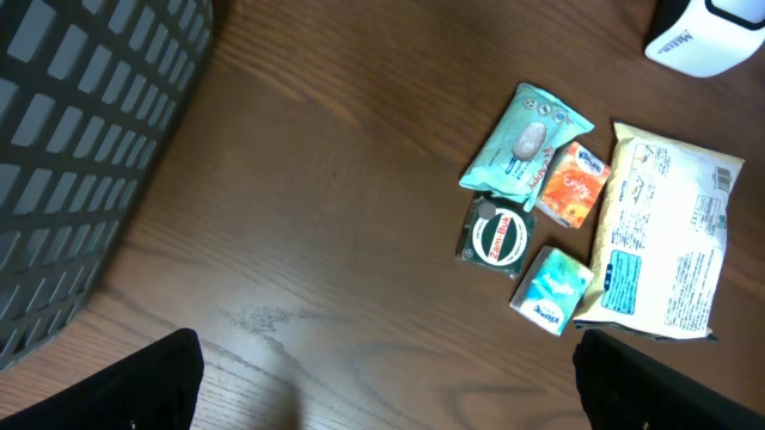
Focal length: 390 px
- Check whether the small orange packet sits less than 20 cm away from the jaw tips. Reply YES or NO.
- NO
